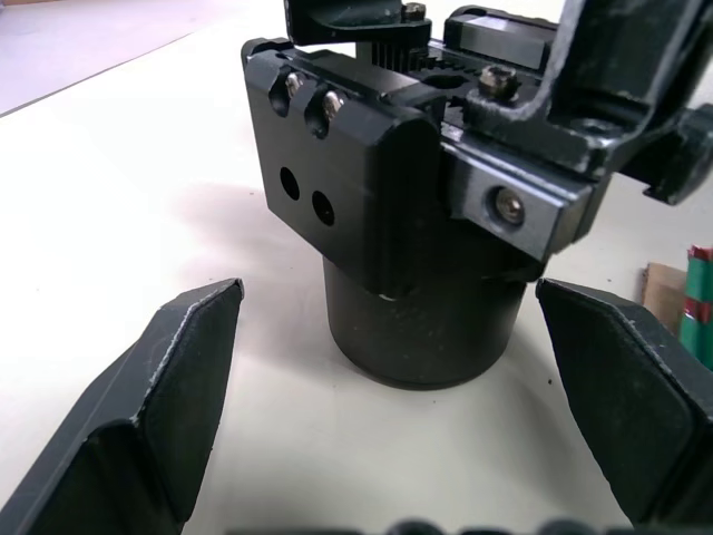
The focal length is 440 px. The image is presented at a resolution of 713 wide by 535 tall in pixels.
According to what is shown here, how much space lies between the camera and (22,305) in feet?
0.379

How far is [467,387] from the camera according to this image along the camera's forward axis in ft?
0.323

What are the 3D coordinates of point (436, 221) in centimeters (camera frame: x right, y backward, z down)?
(1.1, -6.5, -0.7)

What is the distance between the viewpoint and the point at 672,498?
0.199 feet

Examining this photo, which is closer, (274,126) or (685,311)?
(274,126)

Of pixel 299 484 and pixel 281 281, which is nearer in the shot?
pixel 299 484

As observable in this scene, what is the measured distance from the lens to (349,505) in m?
0.078

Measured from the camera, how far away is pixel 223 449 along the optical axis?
0.086 m

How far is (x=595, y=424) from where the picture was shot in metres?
0.077

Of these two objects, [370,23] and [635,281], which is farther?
[635,281]

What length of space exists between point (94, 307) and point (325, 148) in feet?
0.291

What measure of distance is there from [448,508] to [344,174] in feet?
0.202

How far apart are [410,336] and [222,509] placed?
0.046 meters

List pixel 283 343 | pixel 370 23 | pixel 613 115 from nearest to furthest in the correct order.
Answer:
1. pixel 613 115
2. pixel 370 23
3. pixel 283 343

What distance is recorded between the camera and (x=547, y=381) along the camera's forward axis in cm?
9.9

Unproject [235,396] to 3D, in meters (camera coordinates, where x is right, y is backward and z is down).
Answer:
(-0.027, -0.096, 0.028)

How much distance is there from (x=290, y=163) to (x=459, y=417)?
0.062 meters

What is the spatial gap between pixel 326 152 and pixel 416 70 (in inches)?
1.04

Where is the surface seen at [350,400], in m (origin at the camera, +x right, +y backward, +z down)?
(-0.002, -0.095, 0.029)

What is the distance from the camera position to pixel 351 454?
0.283 ft

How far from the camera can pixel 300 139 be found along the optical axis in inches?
2.57

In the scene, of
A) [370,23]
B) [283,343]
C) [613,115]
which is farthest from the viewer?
[283,343]

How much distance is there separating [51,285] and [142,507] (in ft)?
0.286
